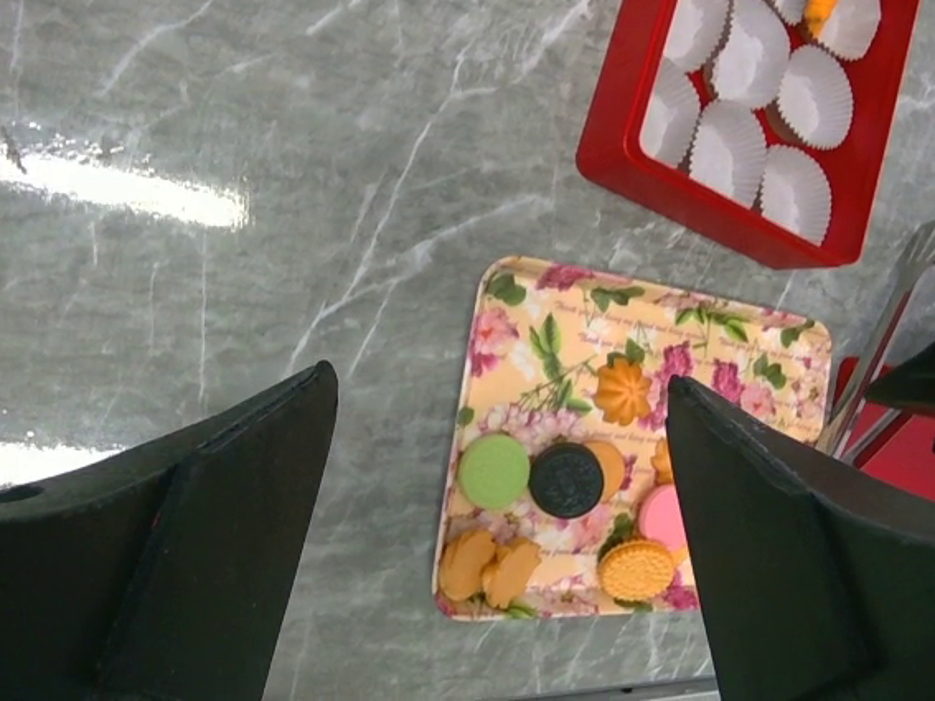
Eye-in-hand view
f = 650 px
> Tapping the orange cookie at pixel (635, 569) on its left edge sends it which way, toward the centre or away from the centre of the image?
Away from the centre
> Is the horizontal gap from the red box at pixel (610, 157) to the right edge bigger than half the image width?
No
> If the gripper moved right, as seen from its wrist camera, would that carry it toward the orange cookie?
Yes
